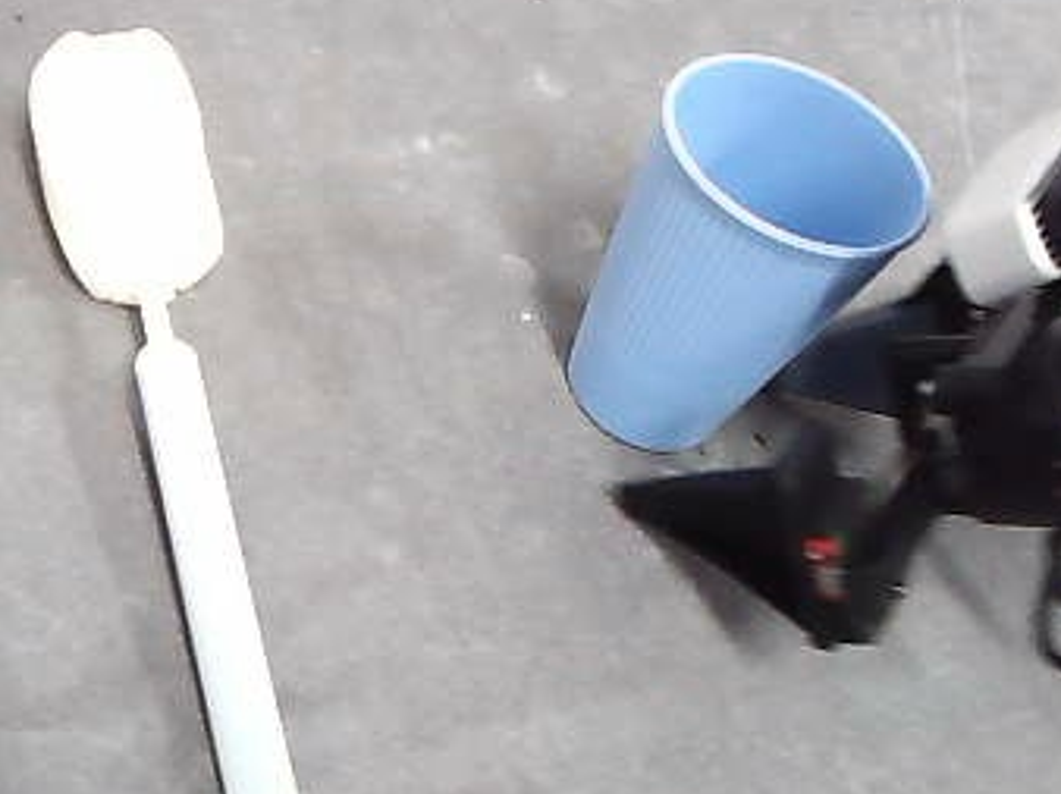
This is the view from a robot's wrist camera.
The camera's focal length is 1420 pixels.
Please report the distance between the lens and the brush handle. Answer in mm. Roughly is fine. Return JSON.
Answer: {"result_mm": 373}
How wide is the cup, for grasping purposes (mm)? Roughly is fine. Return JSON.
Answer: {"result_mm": 70}
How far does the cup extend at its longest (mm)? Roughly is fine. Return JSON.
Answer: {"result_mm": 123}
